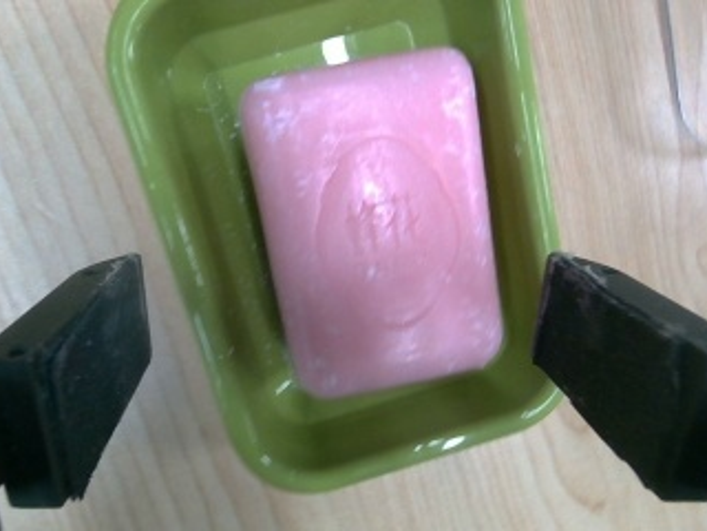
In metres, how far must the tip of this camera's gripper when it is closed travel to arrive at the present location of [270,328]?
0.028

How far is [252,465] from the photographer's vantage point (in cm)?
11.6

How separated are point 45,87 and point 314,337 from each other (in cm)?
10.0

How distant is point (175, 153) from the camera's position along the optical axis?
4.11 inches

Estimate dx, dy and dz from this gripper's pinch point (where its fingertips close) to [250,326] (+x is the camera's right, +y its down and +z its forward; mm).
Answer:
(-27, 9, 11)

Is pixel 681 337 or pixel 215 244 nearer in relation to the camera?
pixel 681 337

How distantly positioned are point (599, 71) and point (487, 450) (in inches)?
4.96

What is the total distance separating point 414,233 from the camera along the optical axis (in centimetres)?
10.4

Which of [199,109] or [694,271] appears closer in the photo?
[199,109]

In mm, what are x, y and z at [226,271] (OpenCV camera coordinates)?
(-32, 1, 118)

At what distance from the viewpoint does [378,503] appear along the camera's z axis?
16.2 centimetres

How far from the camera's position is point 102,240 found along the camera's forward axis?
0.435 ft

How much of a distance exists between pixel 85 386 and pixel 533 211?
9.7 cm

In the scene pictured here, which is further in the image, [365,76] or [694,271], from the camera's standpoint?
[694,271]

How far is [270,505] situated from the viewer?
15.4 centimetres

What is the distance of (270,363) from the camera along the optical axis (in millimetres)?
128

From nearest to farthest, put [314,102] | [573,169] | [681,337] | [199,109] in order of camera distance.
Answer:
[681,337]
[314,102]
[199,109]
[573,169]

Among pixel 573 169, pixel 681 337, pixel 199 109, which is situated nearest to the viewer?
pixel 681 337

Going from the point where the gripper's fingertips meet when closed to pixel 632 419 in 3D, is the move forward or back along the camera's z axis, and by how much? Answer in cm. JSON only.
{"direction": "back", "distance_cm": 4.0}

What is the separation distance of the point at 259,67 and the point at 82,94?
0.162 feet

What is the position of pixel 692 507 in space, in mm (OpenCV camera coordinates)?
(123, 88, 185)

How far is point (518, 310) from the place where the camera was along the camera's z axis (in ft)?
0.423

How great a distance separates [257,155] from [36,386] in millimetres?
59

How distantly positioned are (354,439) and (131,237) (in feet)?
0.275

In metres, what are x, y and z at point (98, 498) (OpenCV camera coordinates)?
(-0.080, 0.073, 0.144)

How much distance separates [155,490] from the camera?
0.147 meters

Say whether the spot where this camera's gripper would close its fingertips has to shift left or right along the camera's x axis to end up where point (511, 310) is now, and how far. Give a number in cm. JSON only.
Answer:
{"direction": "right", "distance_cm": 4.2}
